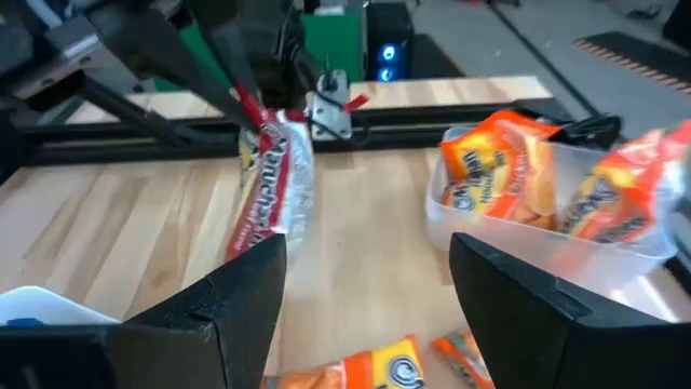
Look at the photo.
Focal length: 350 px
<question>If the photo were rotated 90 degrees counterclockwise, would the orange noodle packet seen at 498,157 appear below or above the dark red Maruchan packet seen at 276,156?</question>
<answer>above</answer>
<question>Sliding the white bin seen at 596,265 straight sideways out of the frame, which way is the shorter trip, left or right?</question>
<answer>right</answer>
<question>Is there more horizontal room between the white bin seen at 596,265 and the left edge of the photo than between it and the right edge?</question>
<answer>yes</answer>
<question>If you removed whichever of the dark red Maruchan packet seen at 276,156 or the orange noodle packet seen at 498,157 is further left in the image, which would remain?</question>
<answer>the orange noodle packet</answer>
